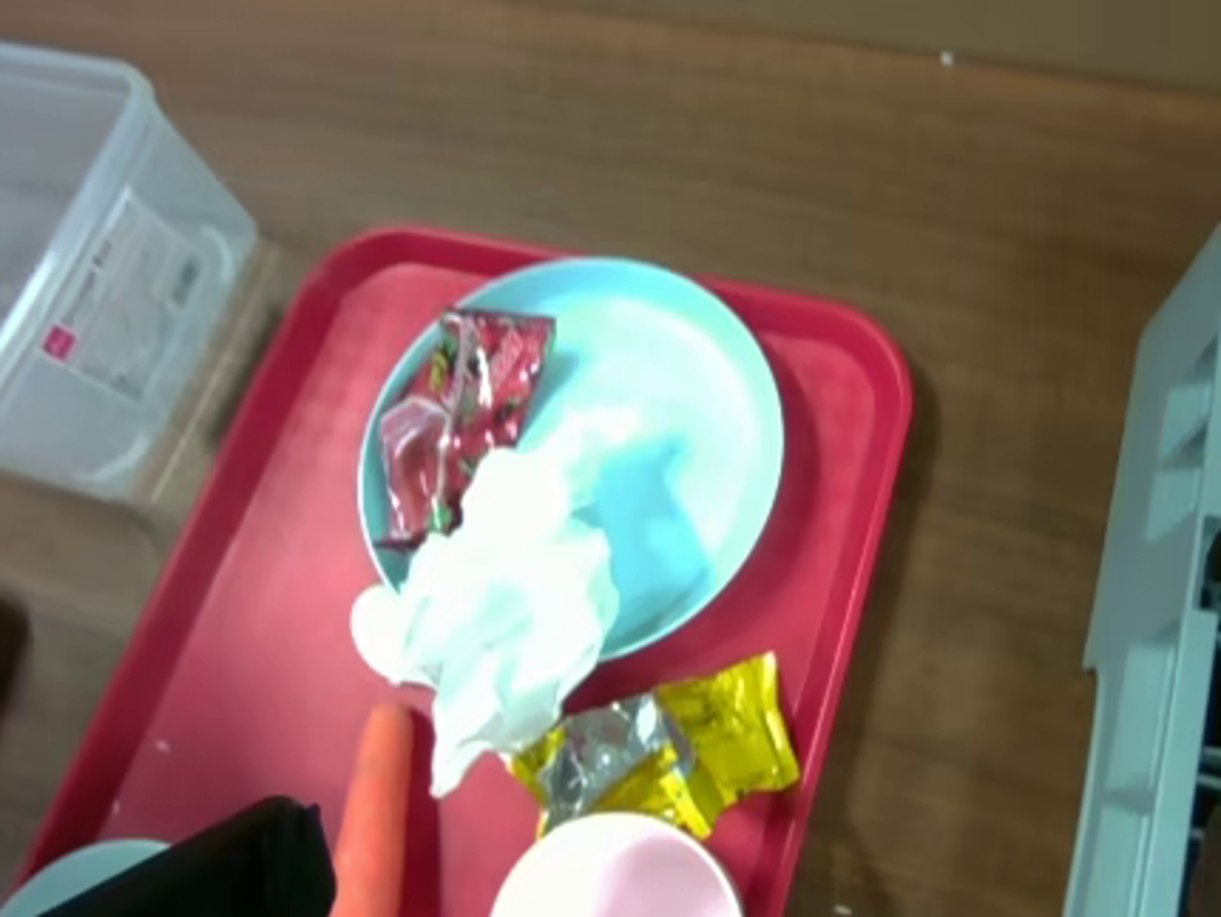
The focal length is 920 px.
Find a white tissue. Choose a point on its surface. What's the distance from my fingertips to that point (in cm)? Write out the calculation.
Where the fingertips would meet: pixel (749, 847), depth ≈ 9.5 cm
White tissue: pixel (498, 614), depth ≈ 34.0 cm
Ahead = object depth − fingertip depth = 34.0 − 9.5 = 24.5 cm
Right of the fingertips ≈ -9.3 cm
Down from the fingertips ≈ 0.4 cm
Straight-line distance = √(ahead² + right² + down²) = √(24.5² + (-9.3)² + 0.4²) = 26.2 cm
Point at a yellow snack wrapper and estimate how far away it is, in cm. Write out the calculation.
Location: (663, 753)
Opposite edges: (546, 806), (786, 726)
Apparent span = √((786 − 546)² + (806 − 726)²) = 253 px
Real span ≈ 9.0 cm
Depth = focal length × real span / apparent span = 920 × 9.0 / 253 = 32.7 cm
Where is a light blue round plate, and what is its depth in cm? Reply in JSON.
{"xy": [657, 356], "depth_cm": 41.3}
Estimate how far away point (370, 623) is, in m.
0.393
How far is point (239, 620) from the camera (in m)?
0.406
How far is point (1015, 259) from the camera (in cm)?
41.7
